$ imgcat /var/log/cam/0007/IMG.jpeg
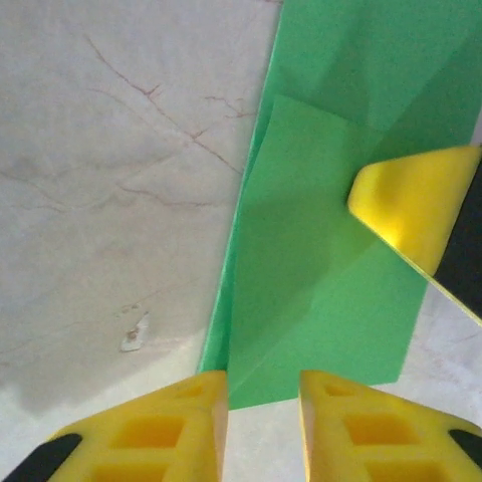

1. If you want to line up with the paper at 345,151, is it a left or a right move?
right
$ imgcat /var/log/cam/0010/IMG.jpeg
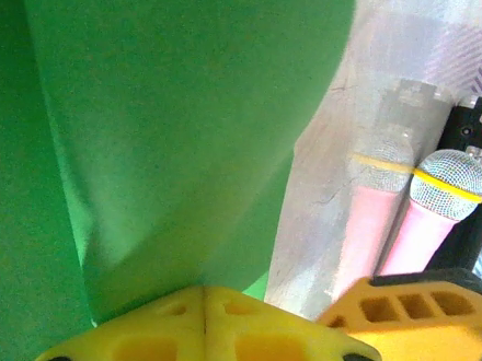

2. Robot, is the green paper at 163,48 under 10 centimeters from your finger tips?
yes
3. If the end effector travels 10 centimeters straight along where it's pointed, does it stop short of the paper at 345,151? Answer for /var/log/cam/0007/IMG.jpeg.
no
